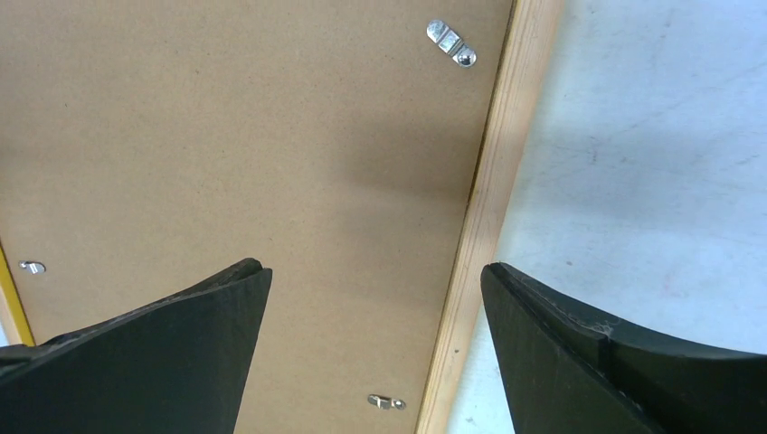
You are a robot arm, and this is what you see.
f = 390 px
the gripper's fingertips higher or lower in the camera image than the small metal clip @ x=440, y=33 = lower
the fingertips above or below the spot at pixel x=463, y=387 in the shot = above
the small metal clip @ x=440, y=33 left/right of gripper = right
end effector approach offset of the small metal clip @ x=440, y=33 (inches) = 3.1
